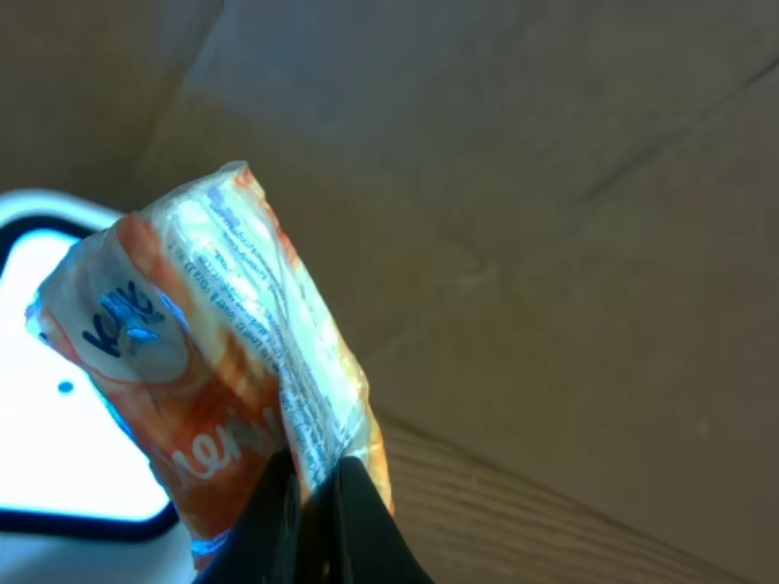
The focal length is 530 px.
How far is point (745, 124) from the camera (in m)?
0.180
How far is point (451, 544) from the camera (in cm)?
28.8
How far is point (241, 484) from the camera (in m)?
0.094
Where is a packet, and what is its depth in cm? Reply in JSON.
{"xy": [177, 307], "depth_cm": 8.4}
